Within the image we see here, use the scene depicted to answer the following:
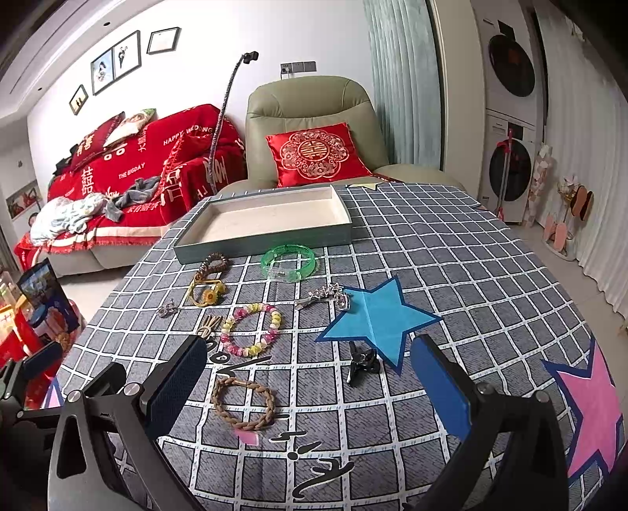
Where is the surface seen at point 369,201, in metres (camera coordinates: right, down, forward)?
(0.135, -0.146, 0.503)

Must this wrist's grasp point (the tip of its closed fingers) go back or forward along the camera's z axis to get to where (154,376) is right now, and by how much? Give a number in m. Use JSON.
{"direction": "back", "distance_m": 0.060}

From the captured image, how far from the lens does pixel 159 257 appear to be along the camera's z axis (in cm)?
41.0

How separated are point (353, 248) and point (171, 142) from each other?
1671 mm

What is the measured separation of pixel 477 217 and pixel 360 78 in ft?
5.26

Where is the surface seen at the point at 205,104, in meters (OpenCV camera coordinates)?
(-0.736, -1.182, 1.334)

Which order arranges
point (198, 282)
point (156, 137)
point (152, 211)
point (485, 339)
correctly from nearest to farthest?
1. point (485, 339)
2. point (198, 282)
3. point (152, 211)
4. point (156, 137)

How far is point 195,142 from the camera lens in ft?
3.51

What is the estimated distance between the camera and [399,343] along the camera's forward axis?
0.21 meters

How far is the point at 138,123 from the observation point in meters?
1.26

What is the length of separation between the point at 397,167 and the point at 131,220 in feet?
4.51

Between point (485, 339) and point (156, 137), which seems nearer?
point (485, 339)

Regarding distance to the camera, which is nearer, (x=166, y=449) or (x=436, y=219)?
(x=166, y=449)

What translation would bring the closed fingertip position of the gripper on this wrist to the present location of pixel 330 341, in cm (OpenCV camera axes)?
(2.1, 3.5, 9.8)

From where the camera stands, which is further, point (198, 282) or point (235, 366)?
point (198, 282)

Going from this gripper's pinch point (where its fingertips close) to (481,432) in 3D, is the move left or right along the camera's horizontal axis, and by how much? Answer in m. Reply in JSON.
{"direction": "right", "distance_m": 0.047}

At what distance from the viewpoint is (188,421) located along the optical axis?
0.529ft

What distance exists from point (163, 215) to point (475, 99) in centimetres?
163.6

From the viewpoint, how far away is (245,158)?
4.913 ft

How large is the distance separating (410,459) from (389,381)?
0.07 m

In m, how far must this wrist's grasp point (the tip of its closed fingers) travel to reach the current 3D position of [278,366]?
0.10

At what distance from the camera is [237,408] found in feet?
0.57

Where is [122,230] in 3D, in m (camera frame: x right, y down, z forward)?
(-1.022, -0.207, 1.034)

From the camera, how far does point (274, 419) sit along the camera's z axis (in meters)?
0.17

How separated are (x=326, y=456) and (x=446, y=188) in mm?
666

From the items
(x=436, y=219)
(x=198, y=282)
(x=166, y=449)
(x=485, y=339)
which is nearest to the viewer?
(x=166, y=449)

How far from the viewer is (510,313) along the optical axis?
21.3 centimetres
